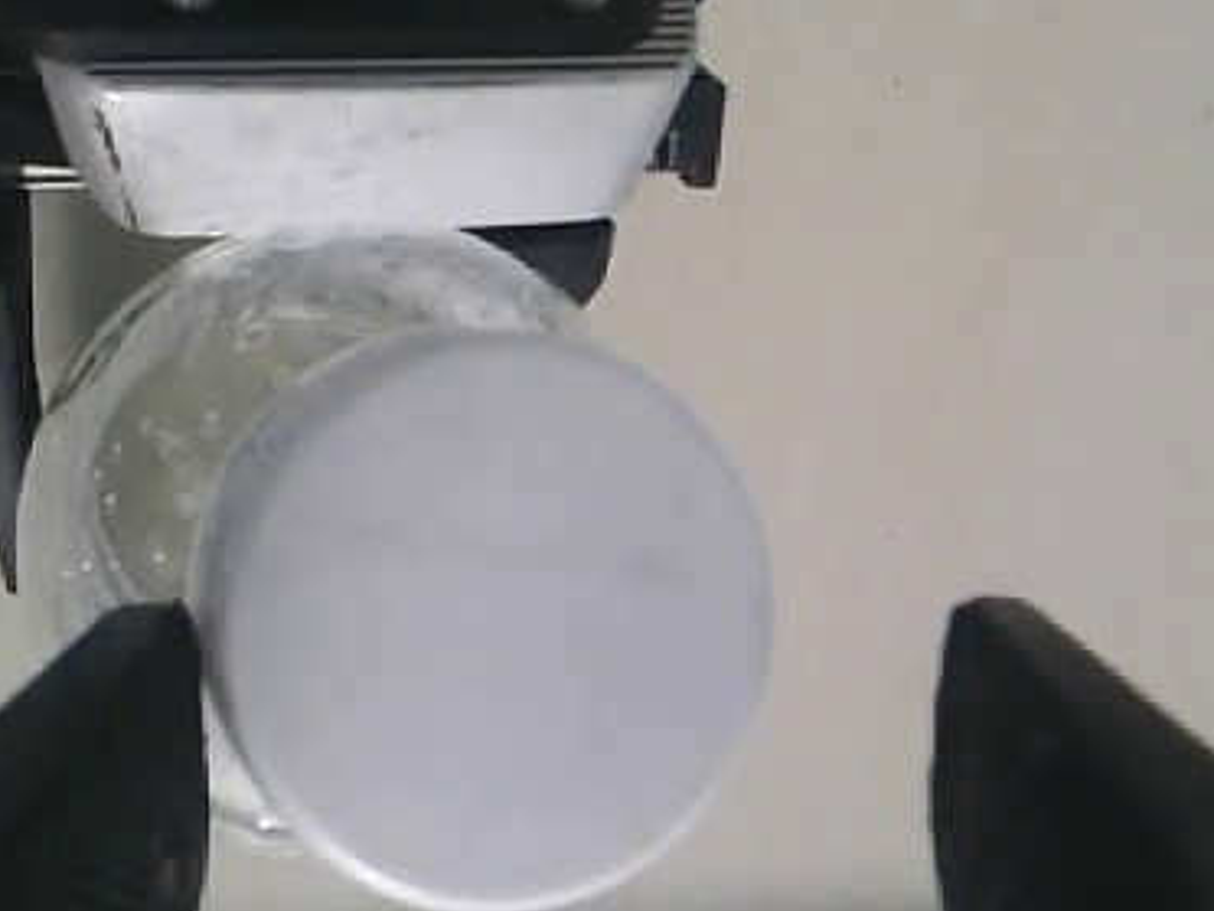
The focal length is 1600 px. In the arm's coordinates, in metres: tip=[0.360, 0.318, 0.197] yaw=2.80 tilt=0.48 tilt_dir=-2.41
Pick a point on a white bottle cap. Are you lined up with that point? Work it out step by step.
White bottle cap: at (487, 605)
Spot straight below the gripper: (579, 725)
Gap right in the image ≈ -0.009 m
Gap up in the image ≈ 0.011 m
Image right, in the arm's axes = (cos(yaw), sin(yaw)) = (cos(2.80), sin(2.80)) = (-0.942, 0.335)
Image up, in the arm's axes = (-sin(yaw), cos(yaw)) = (-0.335, -0.942)
Move = gap right × image right + gap up × image up = -0.009 × (-0.942, 0.335) + 0.011 × (-0.335, -0.942) = (0.005, -0.013) m
Target = tip + move = (0.360, 0.318) + (0.005, -0.013) = (0.365, 0.305) m
Distance to move = √(0.005² + (-0.013)²) = 0.014 m
Lined up (within 0.02 m)? 0.014 < 0.02, so yes
